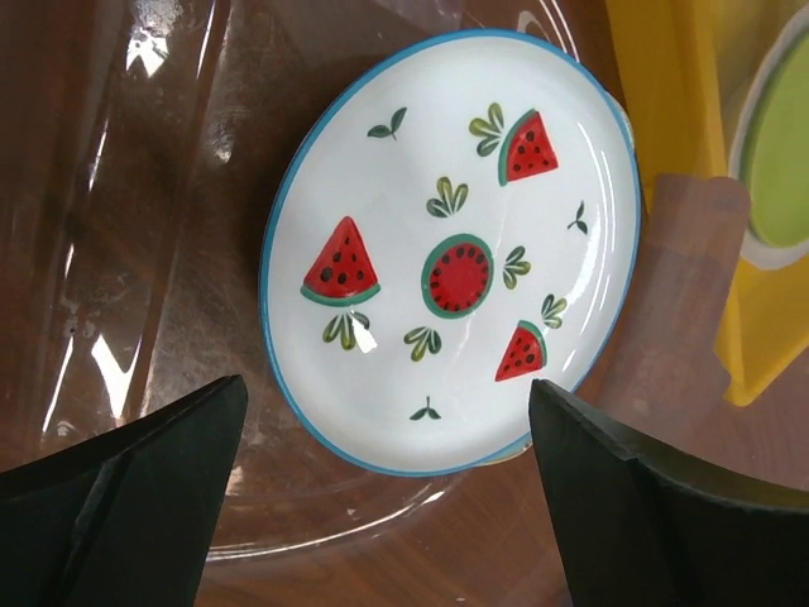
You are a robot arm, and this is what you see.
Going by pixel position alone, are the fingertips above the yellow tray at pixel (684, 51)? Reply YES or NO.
NO.

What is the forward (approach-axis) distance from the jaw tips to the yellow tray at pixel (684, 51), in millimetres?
About 169 millimetres along the axis.

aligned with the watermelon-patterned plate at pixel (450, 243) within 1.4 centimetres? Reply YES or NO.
NO.

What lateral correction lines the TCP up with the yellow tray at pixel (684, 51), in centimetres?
Best guess: 14.1 centimetres to the right.

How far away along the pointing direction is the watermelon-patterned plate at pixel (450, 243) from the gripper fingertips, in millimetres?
93 millimetres more.

